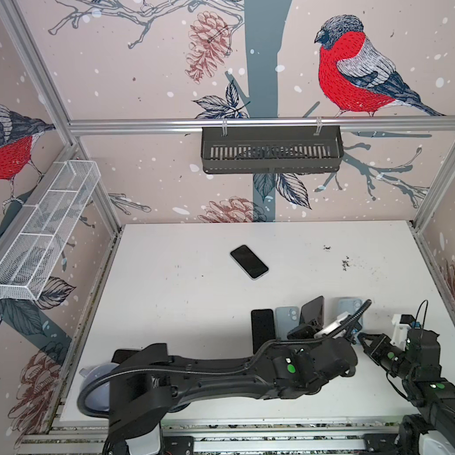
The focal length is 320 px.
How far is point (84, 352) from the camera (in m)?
0.92
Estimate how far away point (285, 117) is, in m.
0.98
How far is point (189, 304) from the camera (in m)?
1.02
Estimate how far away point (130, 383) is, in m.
0.47
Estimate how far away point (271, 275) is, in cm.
108.9
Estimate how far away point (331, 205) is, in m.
1.24
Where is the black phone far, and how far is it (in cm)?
(253, 265), 114.7 cm
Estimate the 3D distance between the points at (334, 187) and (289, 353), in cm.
77.1
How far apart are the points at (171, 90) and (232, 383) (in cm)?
81.8
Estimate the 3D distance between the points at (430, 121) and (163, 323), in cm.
102.1
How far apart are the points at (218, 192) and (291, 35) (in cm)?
55.3
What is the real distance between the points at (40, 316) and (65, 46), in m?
0.71
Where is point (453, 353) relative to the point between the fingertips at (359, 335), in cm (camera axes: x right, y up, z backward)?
29.2, -6.4, -5.0
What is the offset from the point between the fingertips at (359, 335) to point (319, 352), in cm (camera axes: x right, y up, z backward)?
-17.7, 5.1, 31.0
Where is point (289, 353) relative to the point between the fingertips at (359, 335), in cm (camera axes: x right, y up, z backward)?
-22.8, 4.4, 29.1
